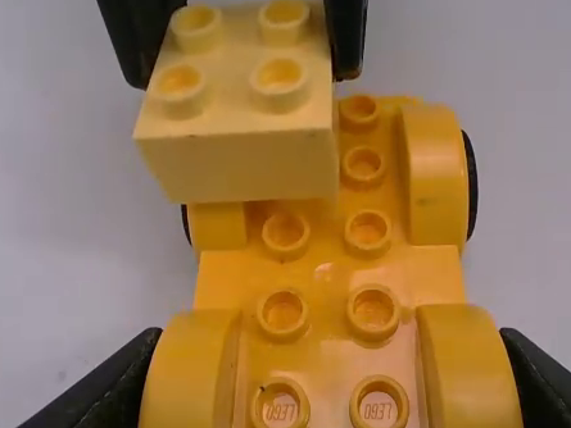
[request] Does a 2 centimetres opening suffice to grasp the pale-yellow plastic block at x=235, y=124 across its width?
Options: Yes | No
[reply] No
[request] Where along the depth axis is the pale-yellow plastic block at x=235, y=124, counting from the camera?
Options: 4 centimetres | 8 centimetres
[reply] 8 centimetres
